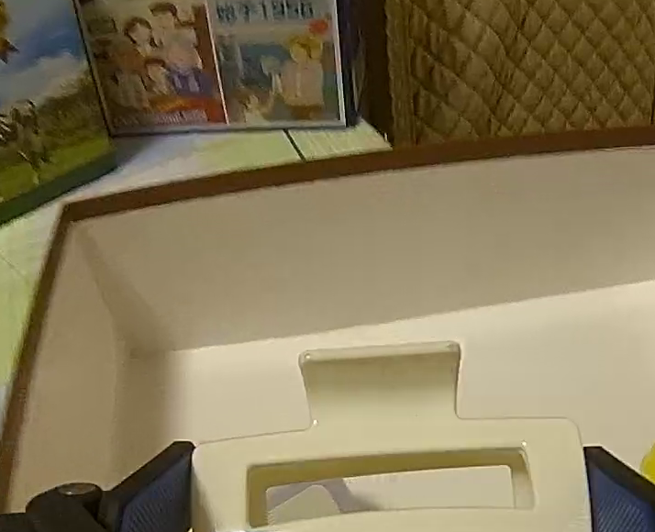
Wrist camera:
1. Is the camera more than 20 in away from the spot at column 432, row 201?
No.
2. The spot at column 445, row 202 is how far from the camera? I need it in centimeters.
The depth is 34.4 cm.
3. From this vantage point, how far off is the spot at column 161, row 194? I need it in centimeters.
32.9 cm, roughly.
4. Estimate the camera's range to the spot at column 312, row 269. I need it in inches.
Depth: 14.4 in.
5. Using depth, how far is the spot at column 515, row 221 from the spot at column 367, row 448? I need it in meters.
Straight line: 0.250 m.
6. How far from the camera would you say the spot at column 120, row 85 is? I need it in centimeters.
Roughly 55.4 cm from the viewpoint.
